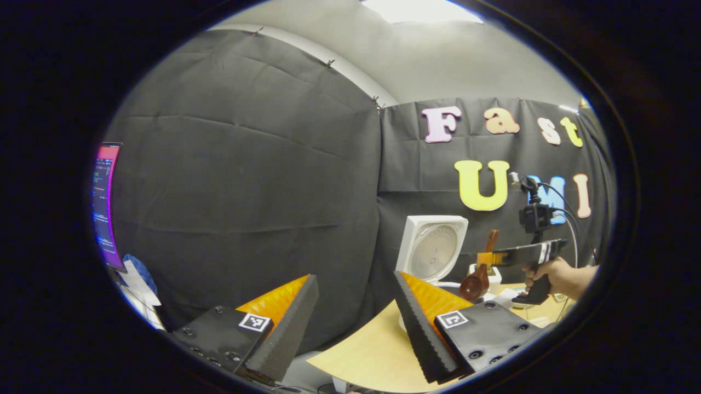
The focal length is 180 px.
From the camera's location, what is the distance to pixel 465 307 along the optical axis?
0.217 ft

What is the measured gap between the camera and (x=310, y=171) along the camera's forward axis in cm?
79.5

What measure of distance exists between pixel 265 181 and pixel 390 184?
85.3cm

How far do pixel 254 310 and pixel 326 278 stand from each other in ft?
2.869

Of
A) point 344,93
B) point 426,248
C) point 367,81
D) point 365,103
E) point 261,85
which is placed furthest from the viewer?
point 367,81

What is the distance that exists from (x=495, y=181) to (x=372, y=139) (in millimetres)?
941

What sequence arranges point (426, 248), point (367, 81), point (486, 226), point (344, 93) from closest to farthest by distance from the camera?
point (426, 248)
point (486, 226)
point (344, 93)
point (367, 81)

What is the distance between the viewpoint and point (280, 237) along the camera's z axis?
0.655 m

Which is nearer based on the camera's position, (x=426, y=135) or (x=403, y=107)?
(x=426, y=135)

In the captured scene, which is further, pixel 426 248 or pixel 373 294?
pixel 373 294

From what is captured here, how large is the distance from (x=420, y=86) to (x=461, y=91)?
76.6cm

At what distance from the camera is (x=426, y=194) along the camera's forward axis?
1030 mm

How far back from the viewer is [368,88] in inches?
88.69

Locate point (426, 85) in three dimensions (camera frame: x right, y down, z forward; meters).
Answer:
(1.303, -2.245, 2.191)

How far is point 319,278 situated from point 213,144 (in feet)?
2.721

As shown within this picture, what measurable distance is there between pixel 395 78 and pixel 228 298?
140.25 inches

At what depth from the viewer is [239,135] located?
494 mm

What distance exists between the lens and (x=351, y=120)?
3.515 feet

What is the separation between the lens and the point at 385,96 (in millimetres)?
2656

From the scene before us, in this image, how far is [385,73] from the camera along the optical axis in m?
2.165

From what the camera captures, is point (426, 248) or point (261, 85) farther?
point (261, 85)

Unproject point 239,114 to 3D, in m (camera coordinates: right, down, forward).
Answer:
(-0.414, -0.358, 0.474)

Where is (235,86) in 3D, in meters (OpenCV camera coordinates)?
(-0.452, -0.500, 0.425)
